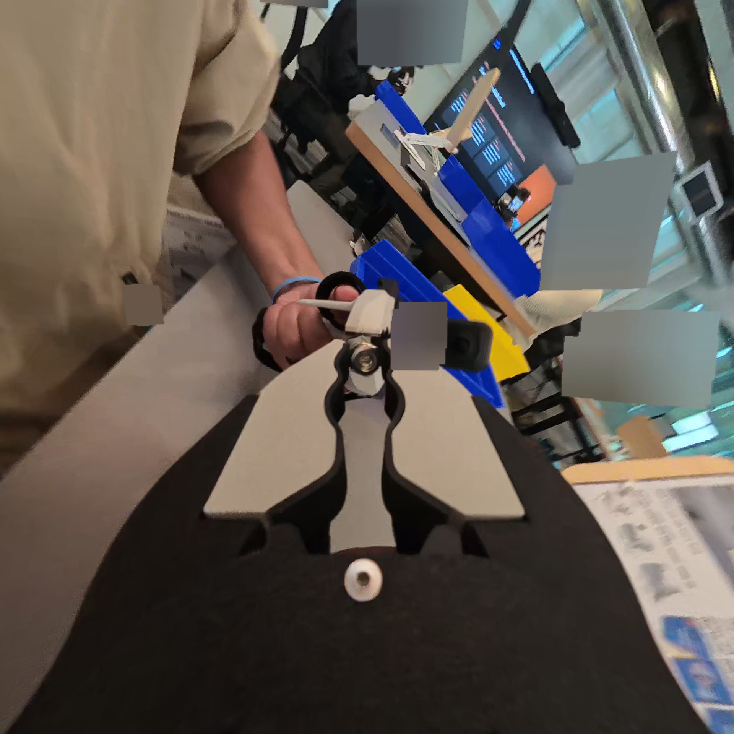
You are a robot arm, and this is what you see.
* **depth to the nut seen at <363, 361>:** 0.134 m
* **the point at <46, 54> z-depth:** 0.147 m
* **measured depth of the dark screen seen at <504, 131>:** 3.174 m
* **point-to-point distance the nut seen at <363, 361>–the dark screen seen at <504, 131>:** 4.142 m
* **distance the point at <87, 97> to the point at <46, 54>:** 0.029 m
